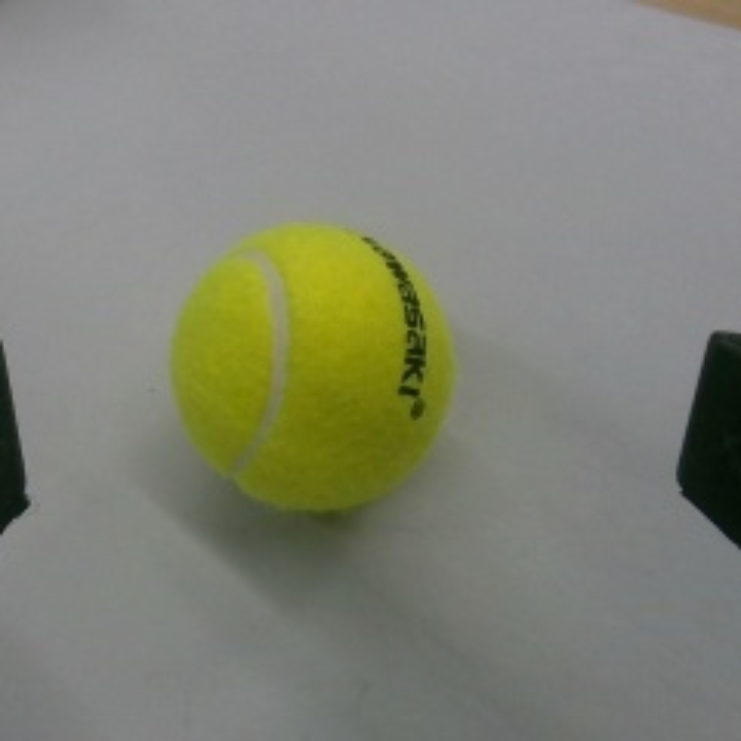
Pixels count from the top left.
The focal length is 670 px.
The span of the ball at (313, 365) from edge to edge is 6.1 cm.
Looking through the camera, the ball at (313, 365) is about 13.0 cm away.
